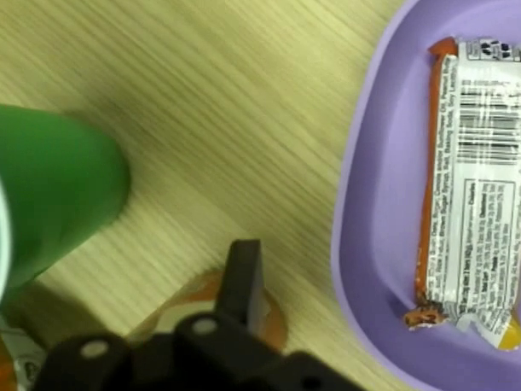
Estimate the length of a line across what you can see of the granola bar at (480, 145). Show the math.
True span ≈ 12.4 cm
Edges: (463, 330), (491, 37)
Span in pixels = √((491 - 463)² + (330 - 37)²) = 294 px
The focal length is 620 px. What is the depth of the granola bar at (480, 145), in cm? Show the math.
Distance from the camera = focal length × true span / span in pixels = 620 × 12.4 / 294 = 26.1 cm
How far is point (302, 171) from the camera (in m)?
0.281
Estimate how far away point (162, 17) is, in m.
0.279
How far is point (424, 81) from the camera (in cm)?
26.3
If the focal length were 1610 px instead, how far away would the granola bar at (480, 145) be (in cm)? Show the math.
Distance from the camera = focal length × true span / span in pixels = 1610 × 12.4 / 294 = 67.9 cm
